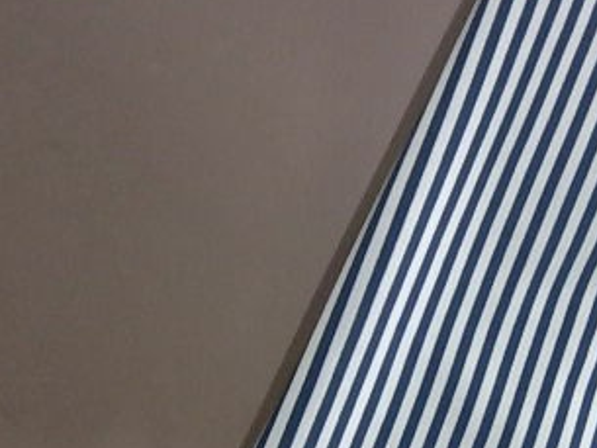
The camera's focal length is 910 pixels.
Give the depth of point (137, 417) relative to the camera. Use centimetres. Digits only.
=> 23.3
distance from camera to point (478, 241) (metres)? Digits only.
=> 0.248
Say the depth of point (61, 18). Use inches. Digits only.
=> 9.7
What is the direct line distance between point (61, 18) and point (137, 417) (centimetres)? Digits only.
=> 10.4
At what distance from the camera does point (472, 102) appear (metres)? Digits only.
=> 0.253
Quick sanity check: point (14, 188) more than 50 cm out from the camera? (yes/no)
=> no
